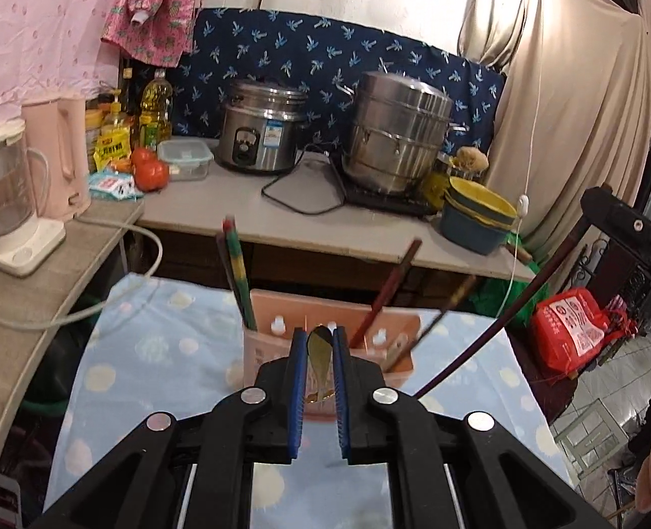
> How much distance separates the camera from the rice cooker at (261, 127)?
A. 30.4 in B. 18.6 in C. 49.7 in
A. 30.4 in
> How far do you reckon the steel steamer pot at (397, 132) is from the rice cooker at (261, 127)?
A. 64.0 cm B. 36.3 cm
B. 36.3 cm
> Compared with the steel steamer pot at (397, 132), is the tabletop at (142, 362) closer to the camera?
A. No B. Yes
B. Yes
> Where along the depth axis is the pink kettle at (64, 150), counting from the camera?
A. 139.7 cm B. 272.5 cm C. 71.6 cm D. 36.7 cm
D. 36.7 cm
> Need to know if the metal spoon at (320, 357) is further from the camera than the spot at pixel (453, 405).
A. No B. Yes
A. No
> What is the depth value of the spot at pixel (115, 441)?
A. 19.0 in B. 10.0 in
B. 10.0 in
